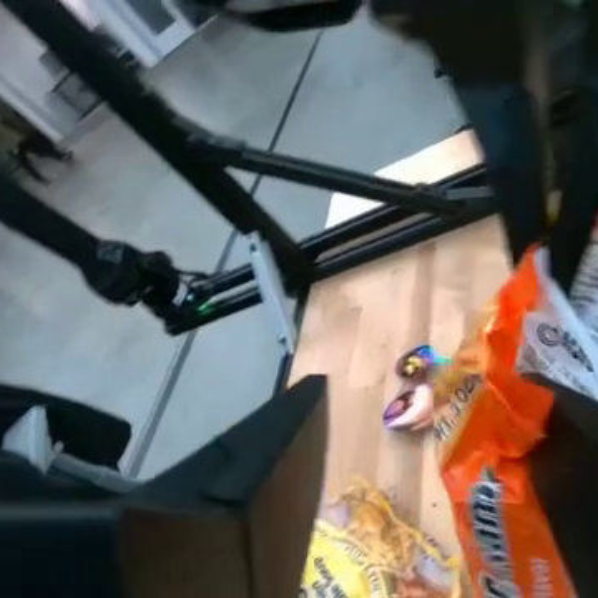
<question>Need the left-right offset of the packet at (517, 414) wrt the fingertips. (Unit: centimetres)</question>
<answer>1.7 centimetres to the right</answer>
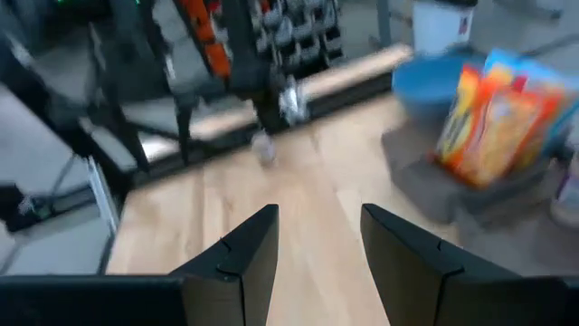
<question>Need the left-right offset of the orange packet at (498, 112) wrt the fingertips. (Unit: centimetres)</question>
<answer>24.7 centimetres to the right</answer>
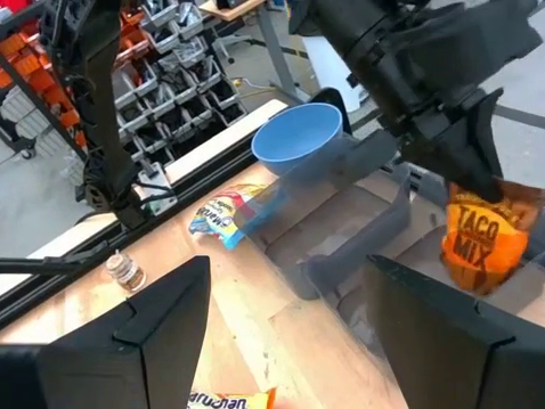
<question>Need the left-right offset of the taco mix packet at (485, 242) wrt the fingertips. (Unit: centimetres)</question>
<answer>18.1 centimetres to the right</answer>
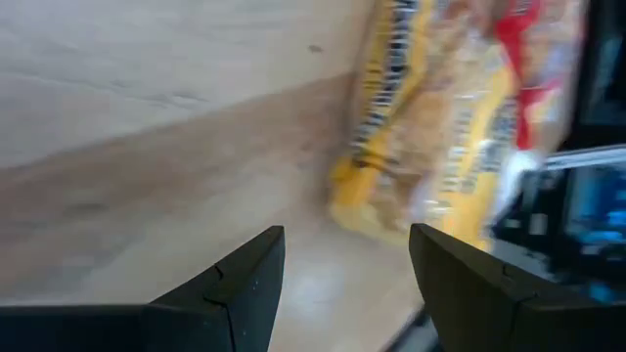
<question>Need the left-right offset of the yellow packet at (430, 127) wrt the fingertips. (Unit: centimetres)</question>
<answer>4.0 centimetres to the right</answer>
